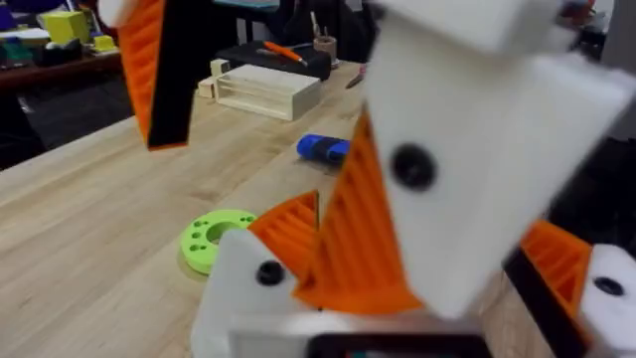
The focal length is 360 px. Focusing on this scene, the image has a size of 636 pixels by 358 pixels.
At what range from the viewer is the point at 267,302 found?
0.103 m

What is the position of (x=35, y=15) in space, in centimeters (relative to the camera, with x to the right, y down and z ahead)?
(-140.6, -84.0, 181.8)

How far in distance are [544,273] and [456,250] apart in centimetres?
9.6

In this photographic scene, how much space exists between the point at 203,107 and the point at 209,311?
68.0 centimetres

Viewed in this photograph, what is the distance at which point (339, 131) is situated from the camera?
647mm

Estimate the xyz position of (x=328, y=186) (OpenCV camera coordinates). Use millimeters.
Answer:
(18, 5, 502)

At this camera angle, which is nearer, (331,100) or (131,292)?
(131,292)

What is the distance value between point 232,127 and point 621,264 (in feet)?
1.917

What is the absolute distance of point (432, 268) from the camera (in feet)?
0.290

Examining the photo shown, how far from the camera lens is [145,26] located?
0.166 meters

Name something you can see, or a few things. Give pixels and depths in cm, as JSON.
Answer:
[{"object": "pale wooden box", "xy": [264, 89], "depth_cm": 69.5}]

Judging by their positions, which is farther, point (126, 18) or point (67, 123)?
point (67, 123)

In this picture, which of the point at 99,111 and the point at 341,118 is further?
the point at 99,111

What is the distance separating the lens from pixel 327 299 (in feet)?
0.420

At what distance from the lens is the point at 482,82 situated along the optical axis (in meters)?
0.066

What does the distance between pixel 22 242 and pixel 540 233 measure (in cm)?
49.0

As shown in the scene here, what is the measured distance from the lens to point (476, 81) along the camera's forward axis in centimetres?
6.6

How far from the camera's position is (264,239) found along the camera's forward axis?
0.177 meters
